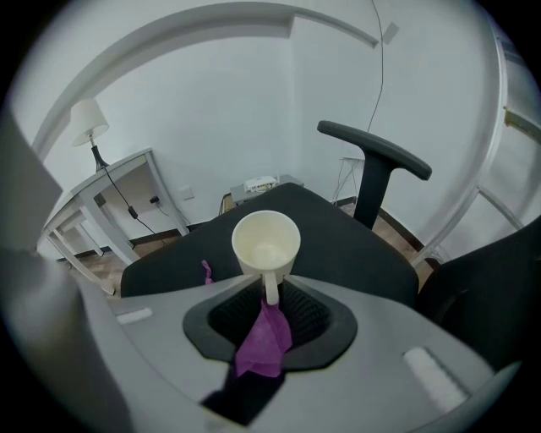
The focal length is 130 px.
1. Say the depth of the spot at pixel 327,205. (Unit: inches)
11.9 in
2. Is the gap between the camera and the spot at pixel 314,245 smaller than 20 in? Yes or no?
Yes
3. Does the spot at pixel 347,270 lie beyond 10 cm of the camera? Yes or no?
Yes
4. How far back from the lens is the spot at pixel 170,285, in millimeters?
175 mm
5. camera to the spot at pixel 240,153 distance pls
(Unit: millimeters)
764 mm
